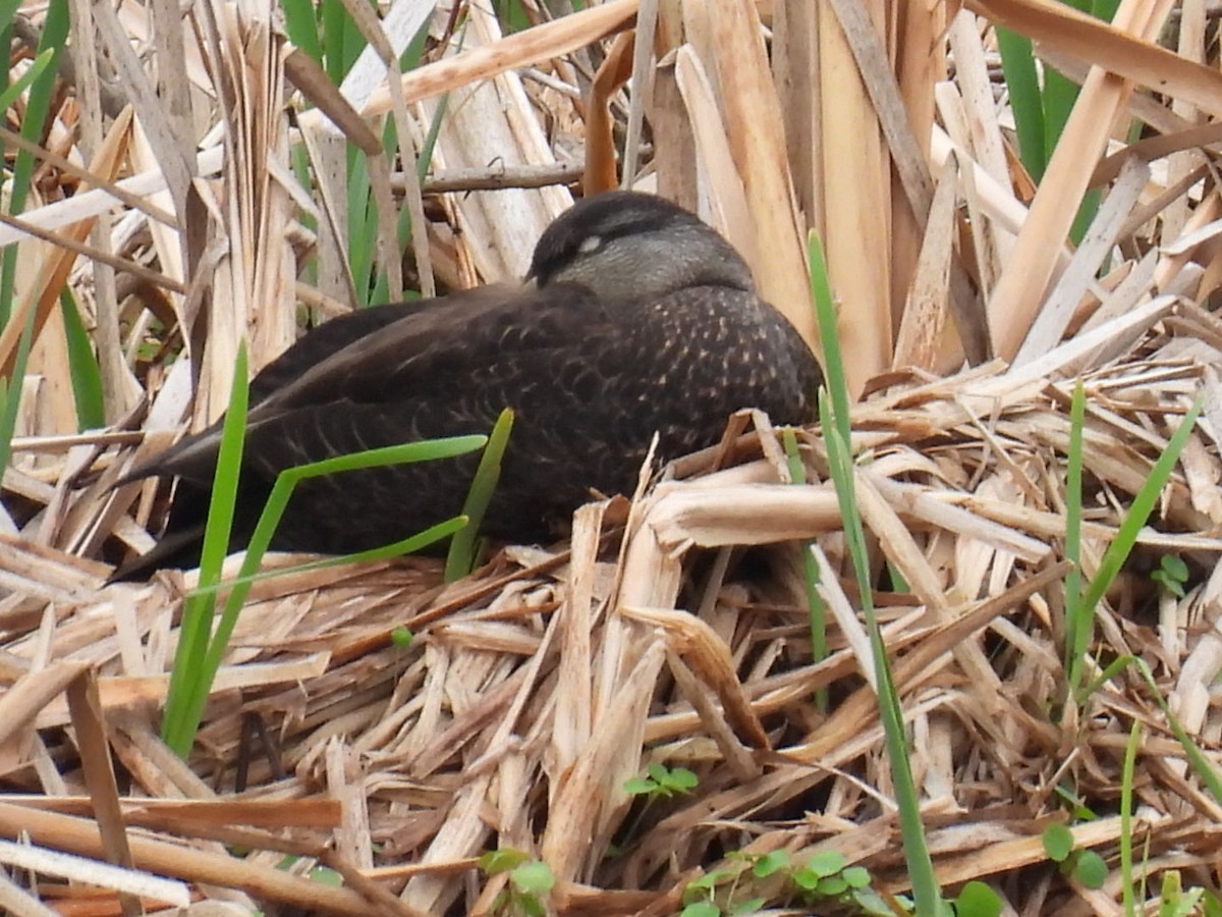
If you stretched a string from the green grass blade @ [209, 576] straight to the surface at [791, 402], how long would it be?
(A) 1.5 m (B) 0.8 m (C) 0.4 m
(C) 0.4 m
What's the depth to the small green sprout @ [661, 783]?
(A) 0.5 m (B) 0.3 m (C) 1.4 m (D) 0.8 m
(C) 1.4 m
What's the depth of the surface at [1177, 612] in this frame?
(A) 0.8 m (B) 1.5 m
(B) 1.5 m
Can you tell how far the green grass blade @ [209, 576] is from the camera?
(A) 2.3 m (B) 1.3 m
(B) 1.3 m
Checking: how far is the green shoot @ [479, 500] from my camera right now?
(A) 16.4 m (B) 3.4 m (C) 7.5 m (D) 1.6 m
(D) 1.6 m
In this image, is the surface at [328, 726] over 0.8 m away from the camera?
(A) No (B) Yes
(B) Yes
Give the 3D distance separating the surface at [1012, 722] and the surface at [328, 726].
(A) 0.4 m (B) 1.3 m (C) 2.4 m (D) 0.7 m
(A) 0.4 m
